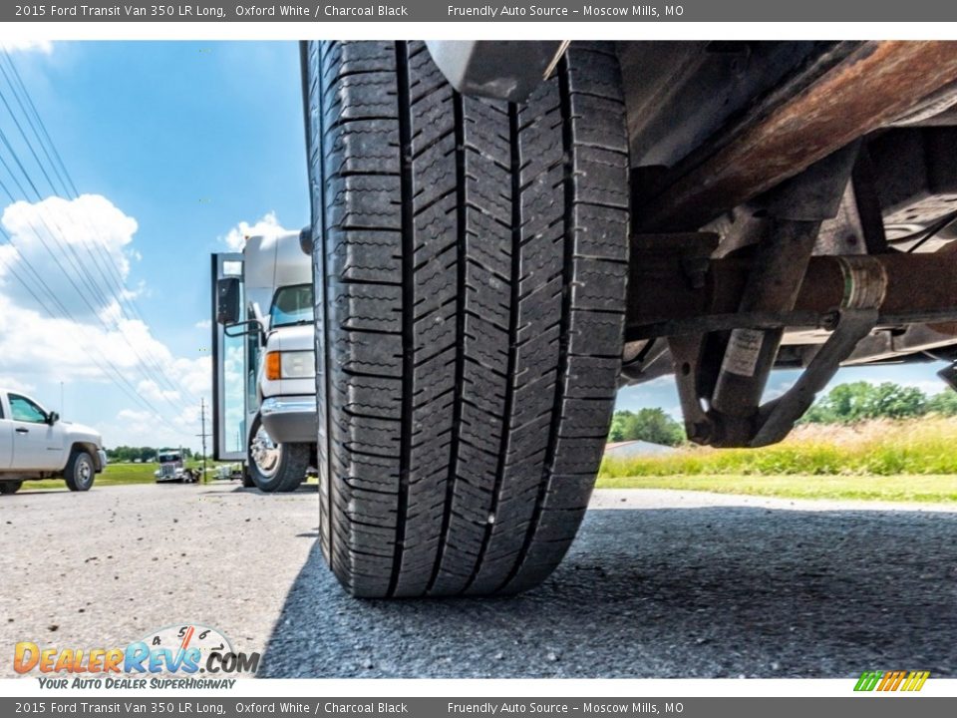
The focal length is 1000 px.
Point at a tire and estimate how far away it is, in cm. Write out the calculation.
Position in the image: (464, 313)
Edges: (424, 46), (452, 592)
Apparent size = √((452 − 424)² + (592 − 46)²) = 547 px
Physical size ≈ 43.0 cm
Distance from the camera = focal length × physical size ÷ apparent size = 1000 × 43.0 ÷ 547 = 78.6 cm
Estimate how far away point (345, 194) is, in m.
0.77
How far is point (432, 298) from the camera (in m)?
0.77
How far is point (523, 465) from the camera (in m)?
0.83
